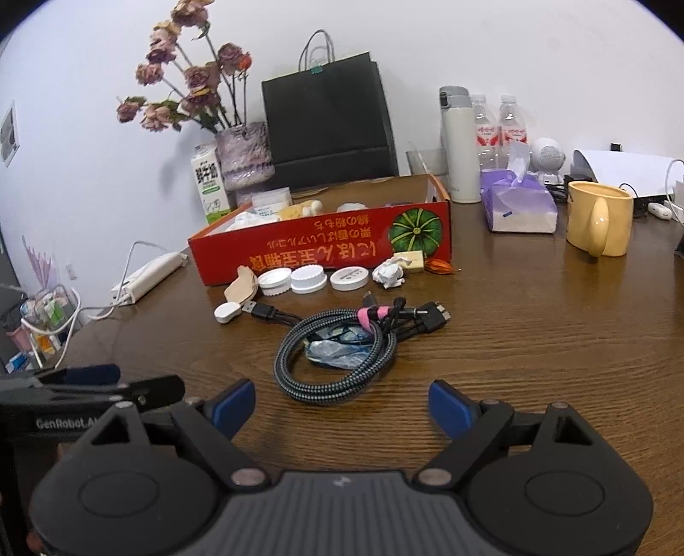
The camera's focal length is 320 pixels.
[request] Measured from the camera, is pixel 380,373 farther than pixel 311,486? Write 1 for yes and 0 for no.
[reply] 1
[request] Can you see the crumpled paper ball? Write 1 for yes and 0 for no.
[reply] 1
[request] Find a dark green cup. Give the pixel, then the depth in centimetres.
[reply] The camera can't see the dark green cup from here.
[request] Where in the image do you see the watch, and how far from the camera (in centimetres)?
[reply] I'd need a view that shows the watch, and this one doesn't.
